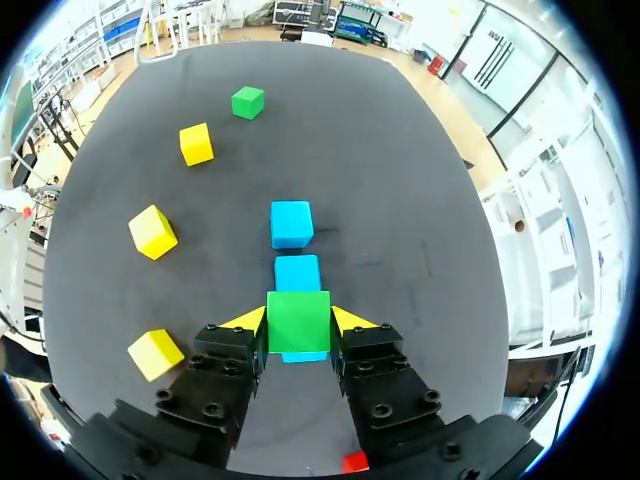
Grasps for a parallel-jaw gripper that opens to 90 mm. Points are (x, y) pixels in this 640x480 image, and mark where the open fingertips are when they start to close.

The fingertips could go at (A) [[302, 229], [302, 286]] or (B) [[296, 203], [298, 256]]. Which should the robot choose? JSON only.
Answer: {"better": "B", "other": "finger_hits_object"}

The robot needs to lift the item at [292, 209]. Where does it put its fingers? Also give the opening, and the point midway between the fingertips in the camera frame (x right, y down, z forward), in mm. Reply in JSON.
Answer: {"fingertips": [[258, 230], [320, 228]], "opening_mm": 52, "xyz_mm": [-15, -3, 176]}

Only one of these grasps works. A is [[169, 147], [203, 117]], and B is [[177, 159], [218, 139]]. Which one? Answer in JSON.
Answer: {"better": "B", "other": "misses"}

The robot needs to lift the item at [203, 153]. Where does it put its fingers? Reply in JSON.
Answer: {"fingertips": [[176, 156], [220, 141]]}

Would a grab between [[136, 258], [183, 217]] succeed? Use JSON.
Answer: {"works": true}

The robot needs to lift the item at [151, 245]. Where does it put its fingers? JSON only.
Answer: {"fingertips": [[137, 252], [179, 219]]}

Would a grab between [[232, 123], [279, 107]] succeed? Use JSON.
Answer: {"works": false, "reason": "slips"}

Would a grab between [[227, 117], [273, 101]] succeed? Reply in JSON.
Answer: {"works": true}

